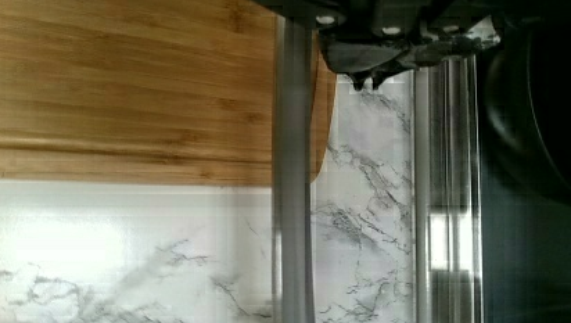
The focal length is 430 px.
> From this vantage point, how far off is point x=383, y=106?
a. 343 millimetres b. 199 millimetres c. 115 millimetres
a. 343 millimetres
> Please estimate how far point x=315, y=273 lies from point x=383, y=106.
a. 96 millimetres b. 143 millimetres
b. 143 millimetres
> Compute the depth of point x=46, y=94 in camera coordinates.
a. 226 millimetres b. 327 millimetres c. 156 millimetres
a. 226 millimetres
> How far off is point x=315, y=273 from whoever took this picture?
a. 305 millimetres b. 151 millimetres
a. 305 millimetres
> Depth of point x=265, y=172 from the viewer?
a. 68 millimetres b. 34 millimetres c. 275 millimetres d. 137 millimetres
c. 275 millimetres
